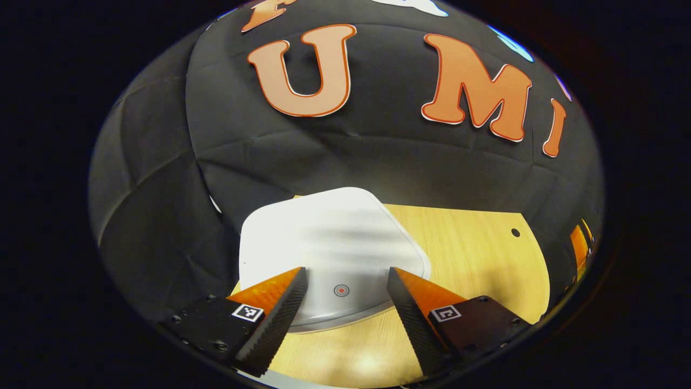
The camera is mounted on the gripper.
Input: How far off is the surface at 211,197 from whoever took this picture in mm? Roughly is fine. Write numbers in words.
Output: five hundred ninety-eight millimetres
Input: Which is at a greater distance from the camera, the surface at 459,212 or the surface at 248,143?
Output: the surface at 459,212
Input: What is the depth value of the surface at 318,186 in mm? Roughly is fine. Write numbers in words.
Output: five hundred sixty-three millimetres
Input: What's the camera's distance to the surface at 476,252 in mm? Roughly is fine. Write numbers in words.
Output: three hundred ninety-one millimetres
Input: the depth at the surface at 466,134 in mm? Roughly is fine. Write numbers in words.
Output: three hundred twenty-nine millimetres
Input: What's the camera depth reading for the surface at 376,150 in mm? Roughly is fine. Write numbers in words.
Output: four hundred twenty-nine millimetres
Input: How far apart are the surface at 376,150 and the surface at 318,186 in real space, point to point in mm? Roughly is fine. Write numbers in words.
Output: two hundred thirty-seven millimetres
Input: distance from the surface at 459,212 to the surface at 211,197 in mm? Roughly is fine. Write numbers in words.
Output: one thousand six millimetres
